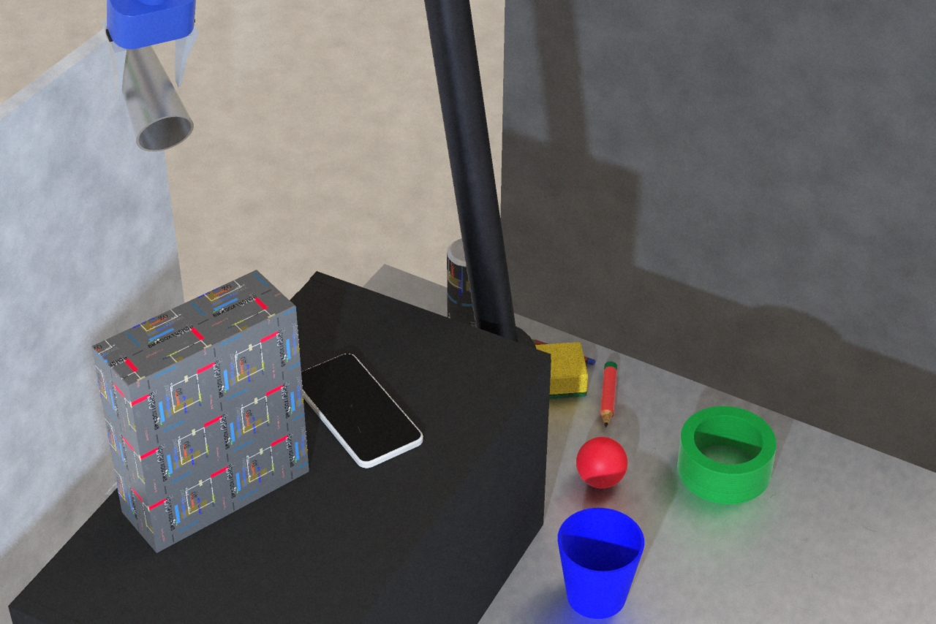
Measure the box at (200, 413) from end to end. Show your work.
True span ≈ 17.9 cm
Opposite edges: (111, 455), (300, 367)
Span in pixels = √((300 − 111)² + (455 − 367)²) = 208 px
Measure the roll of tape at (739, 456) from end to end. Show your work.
True span ≈ 10.2 cm
Opposite edges: (679, 449), (773, 460)
Span in pixels = √((773 − 679)² + (460 − 449)²) = 95 px
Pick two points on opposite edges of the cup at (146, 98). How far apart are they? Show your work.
True span ≈ 5.6 cm
Opposite edges: (126, 106), (174, 89)
Span in pixels = √((174 − 126)² + (106 − 89)²) = 51 px
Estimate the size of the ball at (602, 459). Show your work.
True span ≈ 5.6 cm
Opposite edges: (602, 437), (602, 488)
Span in pixels = 488 − 437 = 51 px
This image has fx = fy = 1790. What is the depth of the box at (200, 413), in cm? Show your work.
Depth = focal length × true span / span in pixels = 1790 × 17.9 / 208 = 154.0 cm
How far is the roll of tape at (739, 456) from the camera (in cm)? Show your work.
Depth = focal length × true span / span in pixels = 1790 × 10.2 / 95 = 192.2 cm
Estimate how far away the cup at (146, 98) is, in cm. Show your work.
Depth = focal length × true span / span in pixels = 1790 × 5.6 / 51 = 196.5 cm
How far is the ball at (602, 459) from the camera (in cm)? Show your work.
Depth = focal length × true span / span in pixels = 1790 × 5.6 / 51 = 196.5 cm
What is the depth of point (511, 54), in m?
2.39
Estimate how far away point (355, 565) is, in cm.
157.1
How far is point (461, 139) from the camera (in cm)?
169.7
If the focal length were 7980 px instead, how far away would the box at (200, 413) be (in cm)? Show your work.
Depth = focal length × true span / span in pixels = 7980 × 17.9 / 208 = 686.7 cm
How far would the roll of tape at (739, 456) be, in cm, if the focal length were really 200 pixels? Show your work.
Depth = focal length × true span / span in pixels = 200 × 10.2 / 95 = 21.5 cm
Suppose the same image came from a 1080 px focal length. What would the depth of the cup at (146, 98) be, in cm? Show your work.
Depth = focal length × true span / span in pixels = 1080 × 5.6 / 51 = 118.6 cm
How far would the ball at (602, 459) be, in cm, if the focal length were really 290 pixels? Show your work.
Depth = focal length × true span / span in pixels = 290 × 5.6 / 51 = 31.8 cm
